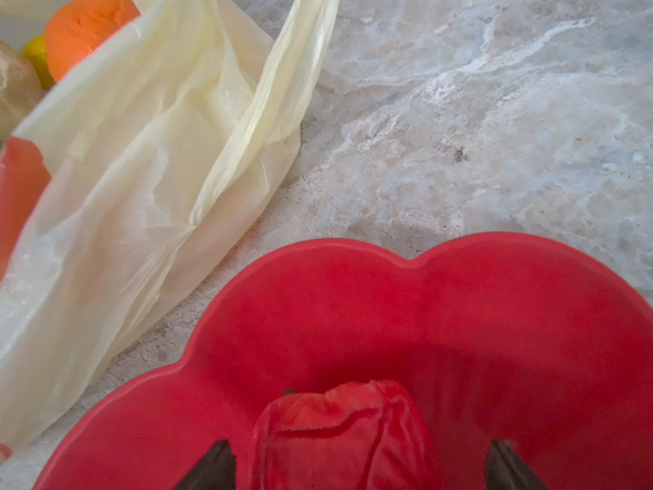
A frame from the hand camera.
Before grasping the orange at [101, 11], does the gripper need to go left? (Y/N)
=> Y
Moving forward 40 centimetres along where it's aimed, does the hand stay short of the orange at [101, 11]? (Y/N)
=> N
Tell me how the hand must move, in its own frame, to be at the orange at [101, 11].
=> left 14.2 centimetres; up 11.8 centimetres; forward 15.9 centimetres
